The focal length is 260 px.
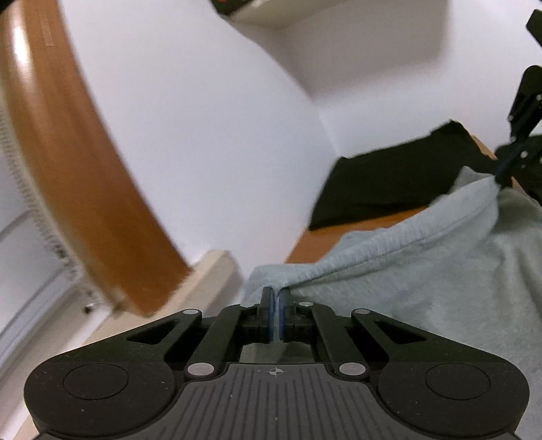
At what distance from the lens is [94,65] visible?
0.684ft

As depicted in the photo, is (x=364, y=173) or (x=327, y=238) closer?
(x=327, y=238)

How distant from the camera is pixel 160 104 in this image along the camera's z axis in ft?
0.917

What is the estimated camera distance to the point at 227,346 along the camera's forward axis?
2.76 inches

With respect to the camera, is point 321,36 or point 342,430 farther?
point 321,36

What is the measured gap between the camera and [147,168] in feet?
0.845

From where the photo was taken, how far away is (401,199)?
383 mm

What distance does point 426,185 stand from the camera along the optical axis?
15.29 inches

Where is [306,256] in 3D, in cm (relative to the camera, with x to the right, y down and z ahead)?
(5.4, 5.6, 39.6)

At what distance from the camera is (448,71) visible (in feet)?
1.541

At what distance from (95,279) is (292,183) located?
35.9cm

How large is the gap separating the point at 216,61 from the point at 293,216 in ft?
0.977

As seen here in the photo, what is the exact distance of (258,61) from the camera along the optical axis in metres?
0.462

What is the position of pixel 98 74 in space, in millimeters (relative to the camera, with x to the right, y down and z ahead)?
(-197, -168, 213)

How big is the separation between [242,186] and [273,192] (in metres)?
0.067

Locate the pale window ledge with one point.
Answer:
(209, 278)

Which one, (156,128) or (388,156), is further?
(388,156)

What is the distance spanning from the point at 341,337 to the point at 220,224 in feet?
0.872
